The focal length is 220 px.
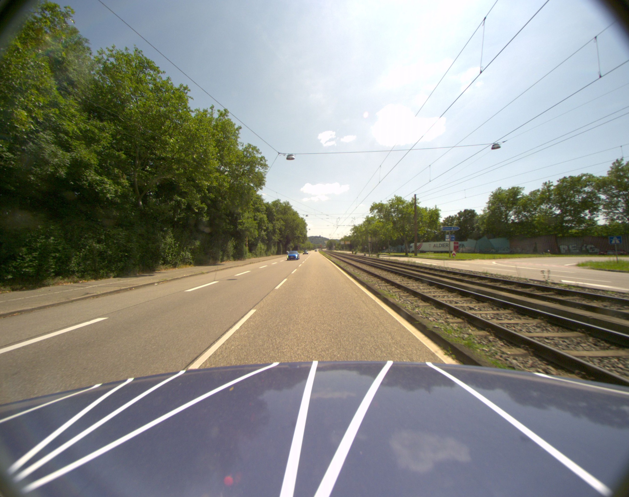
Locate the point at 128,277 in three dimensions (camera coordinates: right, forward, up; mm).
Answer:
(-12025, 14174, -1701)

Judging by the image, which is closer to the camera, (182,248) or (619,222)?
(182,248)

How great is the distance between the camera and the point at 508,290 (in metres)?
8.10

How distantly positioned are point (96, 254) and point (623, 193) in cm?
7847

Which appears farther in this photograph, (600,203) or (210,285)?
(600,203)

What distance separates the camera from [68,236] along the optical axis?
11.0m

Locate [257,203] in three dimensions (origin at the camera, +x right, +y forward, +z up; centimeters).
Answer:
(-1217, 4615, 982)

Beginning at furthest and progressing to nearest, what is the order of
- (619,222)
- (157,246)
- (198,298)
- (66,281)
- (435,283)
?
(619,222) → (157,246) → (66,281) → (435,283) → (198,298)

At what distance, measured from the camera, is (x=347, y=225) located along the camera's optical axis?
40.7 metres

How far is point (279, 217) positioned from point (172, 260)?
5299cm

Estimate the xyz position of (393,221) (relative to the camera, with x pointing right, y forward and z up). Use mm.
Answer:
(16821, 47619, 6368)

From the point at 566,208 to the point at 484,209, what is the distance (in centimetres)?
1751

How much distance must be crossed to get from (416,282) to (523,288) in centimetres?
365

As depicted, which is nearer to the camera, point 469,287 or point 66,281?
point 469,287

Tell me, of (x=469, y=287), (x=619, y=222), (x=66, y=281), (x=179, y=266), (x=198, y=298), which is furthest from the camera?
(x=619, y=222)

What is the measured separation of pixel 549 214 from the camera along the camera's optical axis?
51979mm

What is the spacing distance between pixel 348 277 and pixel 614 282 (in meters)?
11.7

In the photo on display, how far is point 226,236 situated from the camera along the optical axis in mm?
29846

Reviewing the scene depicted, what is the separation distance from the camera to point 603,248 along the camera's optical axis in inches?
1755

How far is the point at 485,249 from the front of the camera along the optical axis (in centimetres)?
6428

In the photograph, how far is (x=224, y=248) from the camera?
94.3 feet

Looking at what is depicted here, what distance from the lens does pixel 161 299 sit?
27.5 ft

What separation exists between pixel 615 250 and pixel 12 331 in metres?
71.2
